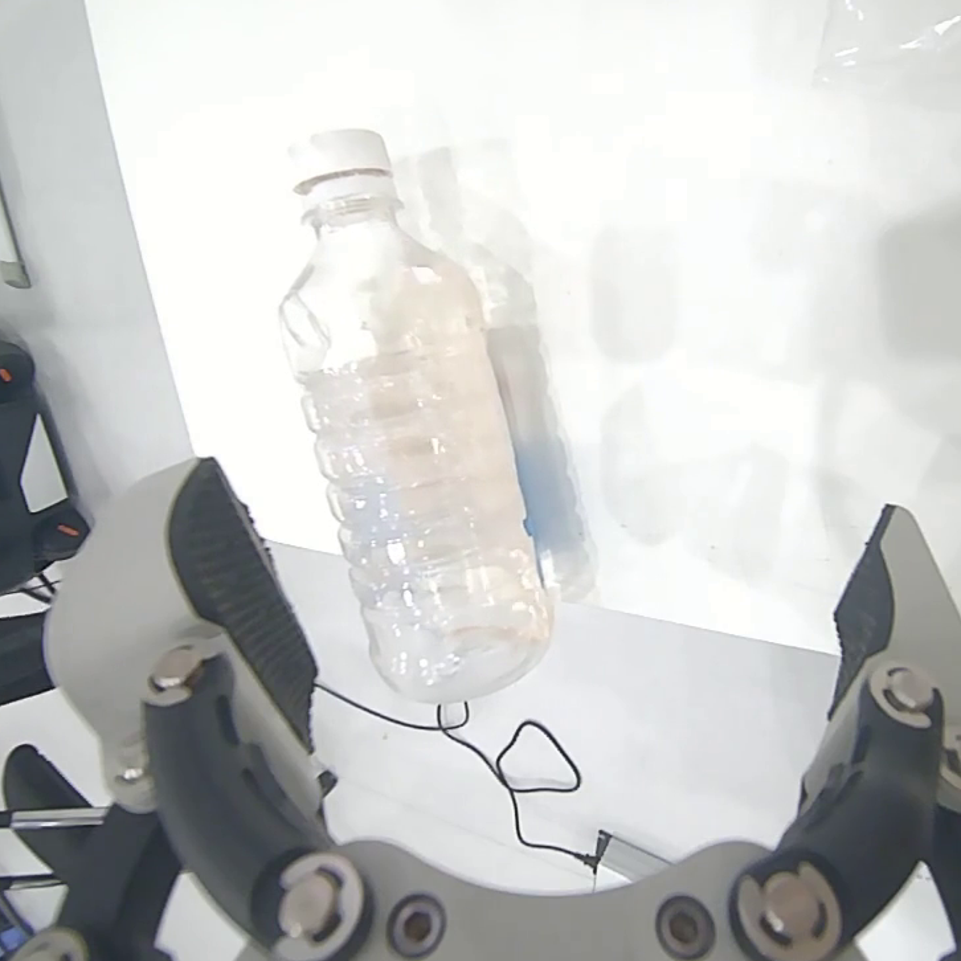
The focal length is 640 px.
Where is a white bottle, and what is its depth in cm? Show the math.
Location: (389, 360)
Edges: (337, 131), (471, 698)
Size in pixels = √((471 − 337)² + (698 − 131)²) = 583 px
Physical size ≈ 18.1 cm
Depth = focal length × physical size ÷ size in pixels = 640 × 18.1 ÷ 583 = 19.9 cm
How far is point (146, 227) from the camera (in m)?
0.287
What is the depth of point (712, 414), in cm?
20.0
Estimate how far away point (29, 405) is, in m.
1.515
